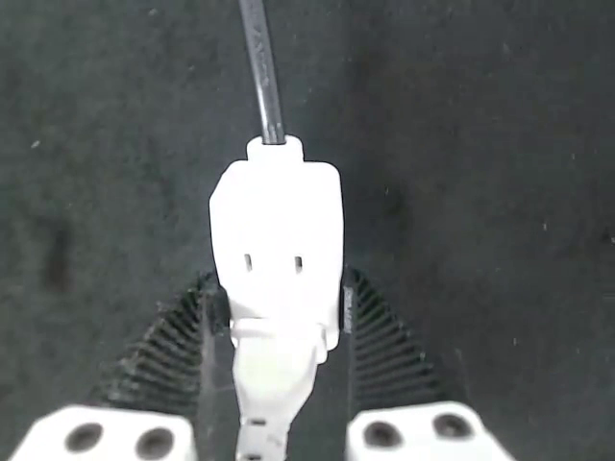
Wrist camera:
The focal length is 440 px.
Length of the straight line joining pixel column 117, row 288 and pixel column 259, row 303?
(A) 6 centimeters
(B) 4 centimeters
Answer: A
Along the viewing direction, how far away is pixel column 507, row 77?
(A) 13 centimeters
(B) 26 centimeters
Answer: A
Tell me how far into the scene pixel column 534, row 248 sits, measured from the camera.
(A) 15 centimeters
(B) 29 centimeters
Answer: A
